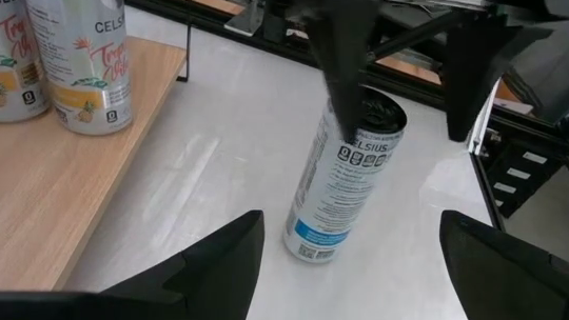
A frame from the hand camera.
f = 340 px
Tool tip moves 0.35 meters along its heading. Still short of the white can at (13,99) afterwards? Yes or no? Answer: No.
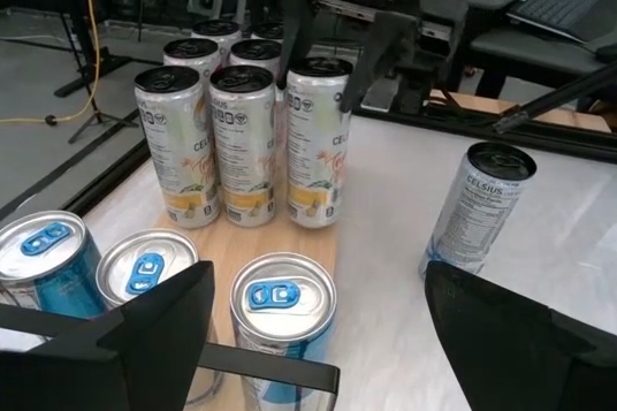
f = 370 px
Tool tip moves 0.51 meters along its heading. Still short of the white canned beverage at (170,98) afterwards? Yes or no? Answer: No.
